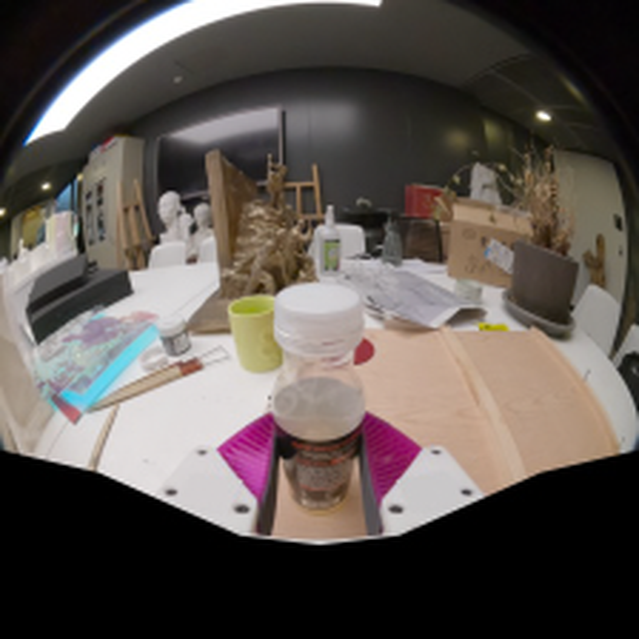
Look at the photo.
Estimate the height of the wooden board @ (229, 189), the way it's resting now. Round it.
14 in.
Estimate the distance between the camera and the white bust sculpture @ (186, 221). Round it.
85 in.
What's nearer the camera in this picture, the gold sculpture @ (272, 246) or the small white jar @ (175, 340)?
The small white jar.
